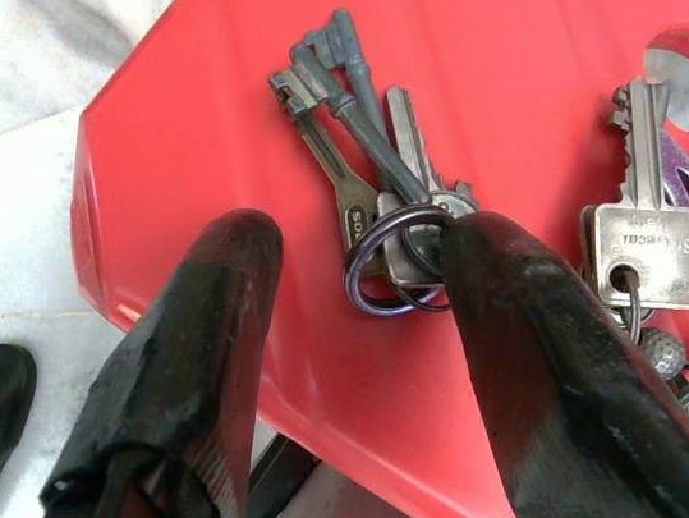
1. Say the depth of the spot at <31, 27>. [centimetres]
about 60.9 centimetres
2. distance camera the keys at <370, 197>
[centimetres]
about 11.3 centimetres
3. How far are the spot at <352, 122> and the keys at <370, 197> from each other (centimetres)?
about 1.7 centimetres
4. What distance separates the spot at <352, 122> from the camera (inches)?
about 4.4 inches
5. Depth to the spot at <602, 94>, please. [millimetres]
about 138 millimetres
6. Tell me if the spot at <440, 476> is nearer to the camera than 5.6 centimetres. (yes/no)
no
